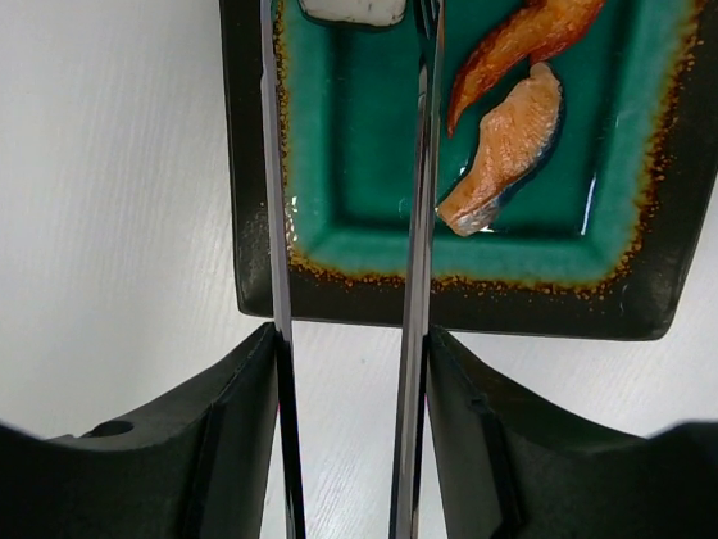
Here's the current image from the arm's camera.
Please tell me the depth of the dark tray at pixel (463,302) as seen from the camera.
9.4 inches
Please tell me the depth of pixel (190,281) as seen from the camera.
10.4 inches
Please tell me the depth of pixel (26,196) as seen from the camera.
10.0 inches
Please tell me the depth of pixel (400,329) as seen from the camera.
10.5 inches
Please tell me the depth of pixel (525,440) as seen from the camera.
2.6 inches
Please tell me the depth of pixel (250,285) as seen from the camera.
9.4 inches
